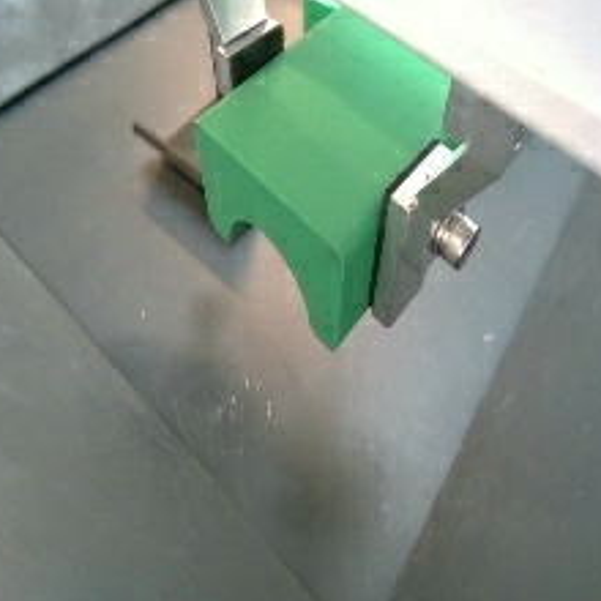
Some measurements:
distance camera pixel (x=463, y=367)

29.6 cm

Can you tell how far pixel (x=301, y=564) is from the camera?

23.9 cm

Where in the image do you see the small green arch-notched block, and how far from the camera (in centimeters)?

(x=315, y=151), 12.1 cm

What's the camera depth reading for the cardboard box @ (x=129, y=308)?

not visible

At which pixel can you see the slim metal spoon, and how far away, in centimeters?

no slim metal spoon in view

